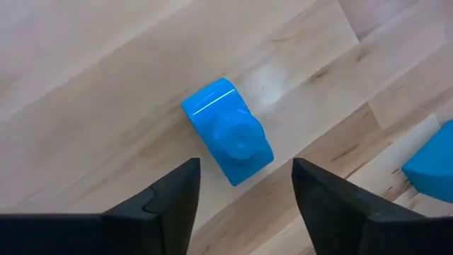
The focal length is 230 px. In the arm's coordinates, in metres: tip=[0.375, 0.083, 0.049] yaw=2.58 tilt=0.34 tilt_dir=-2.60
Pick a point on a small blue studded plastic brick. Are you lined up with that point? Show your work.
Small blue studded plastic brick: pixel (228, 131)
Spot straight below the gripper: (241, 162)
Gap right in the image ≈ -0.008 m
Gap up in the image ≈ 0.018 m
Image right, in the arm's axes = (cos(yaw), sin(yaw)) = (cos(2.58), sin(2.58)) = (-0.846, 0.533)
Image up, in the arm's axes = (-sin(yaw), cos(yaw)) = (-0.533, -0.846)
Move = gap right · image right + gap up · image up = -0.008 · (-0.846, 0.533) + 0.018 · (-0.533, -0.846) = (-0.003, -0.019) m
Goal = tip + move = (0.375, 0.083) + (-0.003, -0.019) = (0.372, 0.064) m
Distance to move = √((-0.003)² + (-0.019)²) = 0.019 m
Lined up (within 0.02 m)? 0.019 < 0.02, so yes
